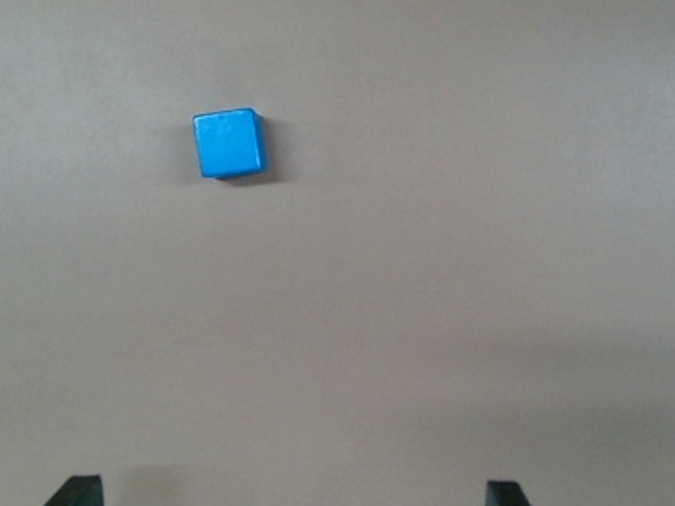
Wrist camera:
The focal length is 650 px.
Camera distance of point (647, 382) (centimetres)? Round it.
59 cm
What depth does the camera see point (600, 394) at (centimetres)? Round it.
59 cm
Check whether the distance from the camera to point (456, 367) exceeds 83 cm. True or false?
false
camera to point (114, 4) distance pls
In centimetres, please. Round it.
56 cm
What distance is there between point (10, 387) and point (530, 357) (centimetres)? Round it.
48 cm
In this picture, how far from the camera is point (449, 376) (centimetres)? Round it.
59 cm
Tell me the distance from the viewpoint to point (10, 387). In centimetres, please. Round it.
59 cm
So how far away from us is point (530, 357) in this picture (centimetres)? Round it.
59 cm
